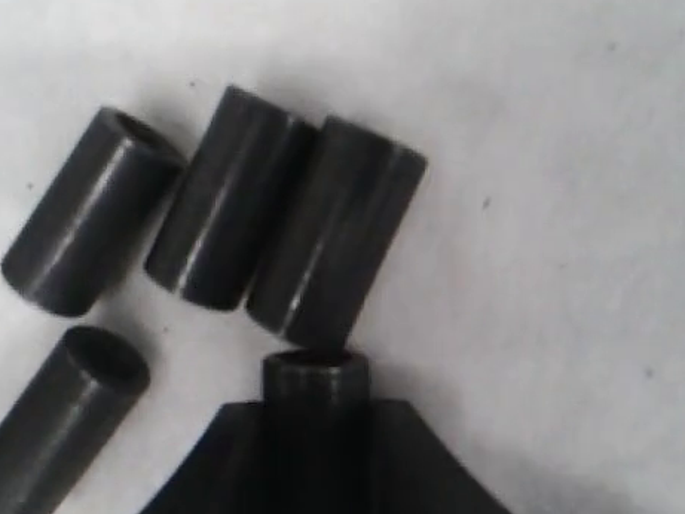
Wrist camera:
(1) Give me the depth of pixel (299, 164).
Solution: 116 mm.
(2) Which one is farther, camera-wise: pixel (37, 103) or pixel (278, 265)?
Solution: Pixel (37, 103).
(3) Order pixel (599, 14) and pixel (5, 77) by distance to the camera: which is closest?
Solution: Pixel (599, 14).
(4) Estimate depth: pixel (367, 190).
Solution: 108 mm.
(5) Looking at this photo, what's the depth of pixel (61, 262)?
Solution: 118 mm.
